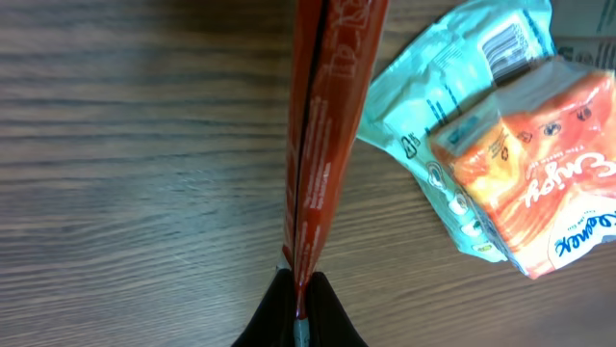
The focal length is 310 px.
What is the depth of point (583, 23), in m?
0.108
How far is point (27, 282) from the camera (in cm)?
13.3
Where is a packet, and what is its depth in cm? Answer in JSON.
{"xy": [526, 149], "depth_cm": 10.1}
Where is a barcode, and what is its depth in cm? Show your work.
Location: (505, 47)
Opposite edges: (497, 34), (517, 73)
Apparent size = sqrt((517 - 497)**2 + (73 - 34)**2) = 44 px
True size ~ 1.6 cm
Depth = focal length * true size / apparent size = 310 * 1.6 / 44 = 11.3 cm
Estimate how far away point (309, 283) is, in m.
0.082
